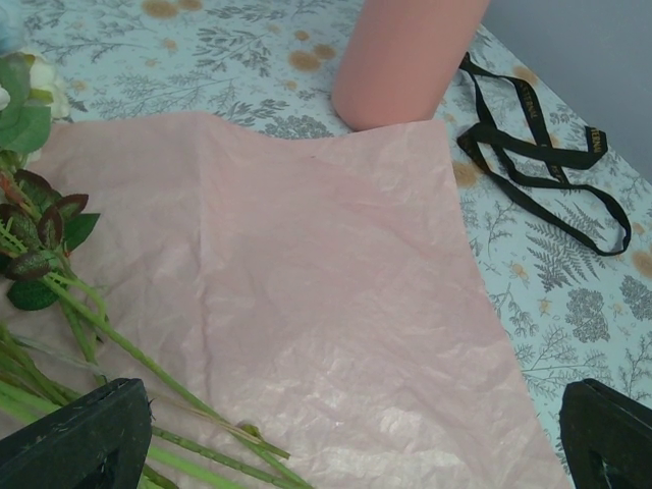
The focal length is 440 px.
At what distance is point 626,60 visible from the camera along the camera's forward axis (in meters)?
0.636

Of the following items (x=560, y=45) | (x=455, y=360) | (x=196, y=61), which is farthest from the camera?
(x=560, y=45)

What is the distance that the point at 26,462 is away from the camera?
0.064 meters

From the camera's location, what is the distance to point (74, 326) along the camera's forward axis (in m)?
0.301

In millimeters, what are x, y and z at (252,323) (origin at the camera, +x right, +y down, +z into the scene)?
(-57, 62, 348)

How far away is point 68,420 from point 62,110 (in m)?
0.398

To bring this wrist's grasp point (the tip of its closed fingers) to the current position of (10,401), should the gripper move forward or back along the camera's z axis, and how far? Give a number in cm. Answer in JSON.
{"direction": "forward", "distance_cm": 16.6}

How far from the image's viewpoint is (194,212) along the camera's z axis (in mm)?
378

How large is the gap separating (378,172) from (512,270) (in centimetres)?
17.4

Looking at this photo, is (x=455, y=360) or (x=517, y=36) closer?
(x=455, y=360)

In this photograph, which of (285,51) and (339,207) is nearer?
(339,207)

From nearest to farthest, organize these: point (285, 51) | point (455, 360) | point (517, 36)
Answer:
point (455, 360)
point (285, 51)
point (517, 36)

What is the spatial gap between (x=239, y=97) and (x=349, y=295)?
0.257m

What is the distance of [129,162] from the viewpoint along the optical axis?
0.388 metres

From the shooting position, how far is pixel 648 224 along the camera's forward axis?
0.551 meters

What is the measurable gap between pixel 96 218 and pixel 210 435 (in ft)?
0.598

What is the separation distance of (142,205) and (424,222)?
266mm

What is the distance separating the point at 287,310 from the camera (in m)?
0.362

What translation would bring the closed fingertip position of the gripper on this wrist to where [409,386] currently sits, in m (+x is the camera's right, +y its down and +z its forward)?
(0.060, 0.080, 0.256)

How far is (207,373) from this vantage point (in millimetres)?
319

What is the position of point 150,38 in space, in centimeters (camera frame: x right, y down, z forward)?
(-19.7, -23.2, 50.3)

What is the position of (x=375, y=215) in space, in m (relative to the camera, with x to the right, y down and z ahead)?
(0.050, -0.029, 0.441)

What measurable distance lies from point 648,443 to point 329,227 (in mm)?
360

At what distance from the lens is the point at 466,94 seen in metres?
0.604

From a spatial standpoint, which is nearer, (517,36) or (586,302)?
(586,302)

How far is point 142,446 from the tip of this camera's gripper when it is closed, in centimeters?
4.7

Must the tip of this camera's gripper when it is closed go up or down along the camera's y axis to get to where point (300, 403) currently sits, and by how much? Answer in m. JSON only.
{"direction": "down", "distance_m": 0.083}
